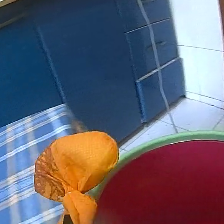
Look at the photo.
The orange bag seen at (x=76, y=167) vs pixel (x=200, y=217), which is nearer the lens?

It looks like the orange bag seen at (x=76, y=167) is nearer.

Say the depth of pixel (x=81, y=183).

Somewhere near 119 millimeters.

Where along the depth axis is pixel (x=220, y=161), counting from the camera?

306 millimeters, roughly.

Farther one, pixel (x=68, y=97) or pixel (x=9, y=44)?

Pixel (x=68, y=97).

